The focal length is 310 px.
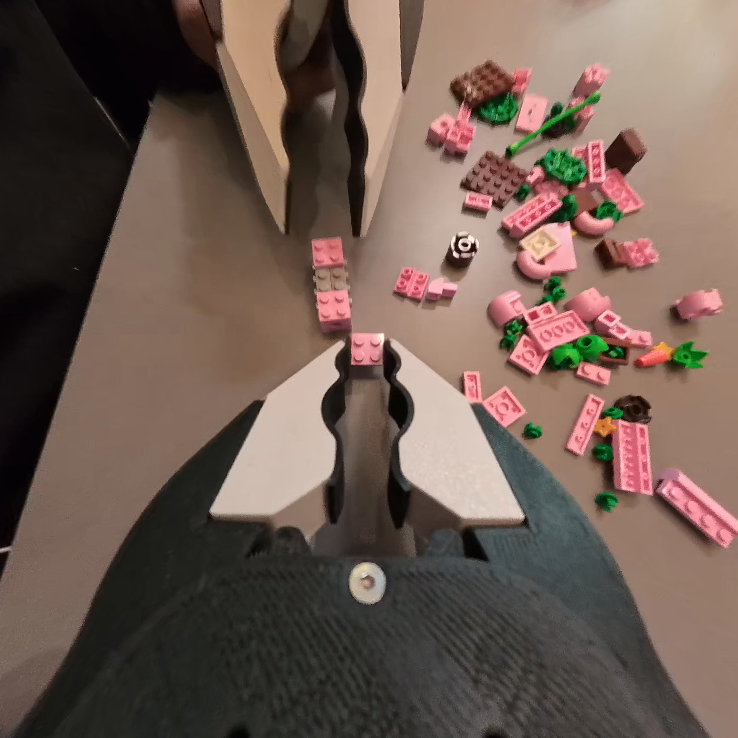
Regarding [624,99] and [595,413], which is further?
[624,99]

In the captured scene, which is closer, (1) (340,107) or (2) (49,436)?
(2) (49,436)

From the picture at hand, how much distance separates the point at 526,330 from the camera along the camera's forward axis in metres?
0.172

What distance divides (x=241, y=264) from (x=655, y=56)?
0.345 metres

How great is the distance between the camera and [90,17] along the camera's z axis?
197mm

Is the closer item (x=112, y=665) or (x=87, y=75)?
(x=112, y=665)

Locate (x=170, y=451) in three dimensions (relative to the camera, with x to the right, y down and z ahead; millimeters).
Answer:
(-98, 41, 153)

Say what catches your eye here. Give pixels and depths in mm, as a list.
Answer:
- pink two-by-two brick (366,349): 153 mm

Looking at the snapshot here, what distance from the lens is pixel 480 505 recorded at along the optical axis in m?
0.066

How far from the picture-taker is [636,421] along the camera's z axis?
0.155m

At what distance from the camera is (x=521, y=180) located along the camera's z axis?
0.648 feet

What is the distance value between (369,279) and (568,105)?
186 millimetres

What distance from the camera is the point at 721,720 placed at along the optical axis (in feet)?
0.408

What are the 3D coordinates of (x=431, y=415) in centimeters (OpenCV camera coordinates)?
(1.8, 1.3, 8.9)

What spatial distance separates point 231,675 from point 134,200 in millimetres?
249

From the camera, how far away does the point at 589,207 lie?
0.186 m

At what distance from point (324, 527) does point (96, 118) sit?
0.288m

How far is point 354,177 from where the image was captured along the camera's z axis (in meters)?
0.145
